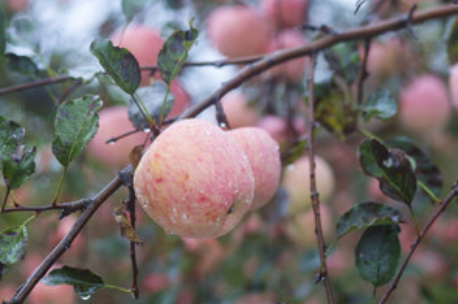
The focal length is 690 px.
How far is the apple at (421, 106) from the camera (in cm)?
148.6
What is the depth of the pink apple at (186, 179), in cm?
62.0
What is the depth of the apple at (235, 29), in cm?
144.4
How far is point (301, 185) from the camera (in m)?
1.069
